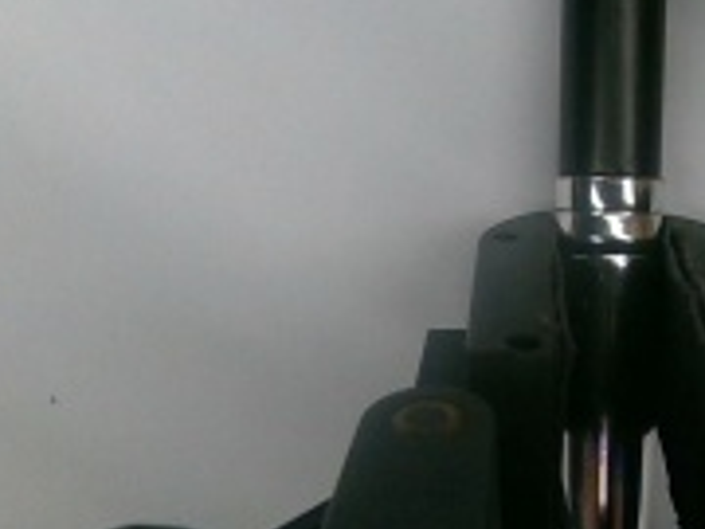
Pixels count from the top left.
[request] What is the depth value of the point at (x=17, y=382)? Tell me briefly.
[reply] Roughly 121 mm.
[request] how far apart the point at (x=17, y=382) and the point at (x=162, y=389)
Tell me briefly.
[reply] ~19 mm
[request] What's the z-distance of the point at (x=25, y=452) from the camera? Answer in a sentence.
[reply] It's 122 mm away.
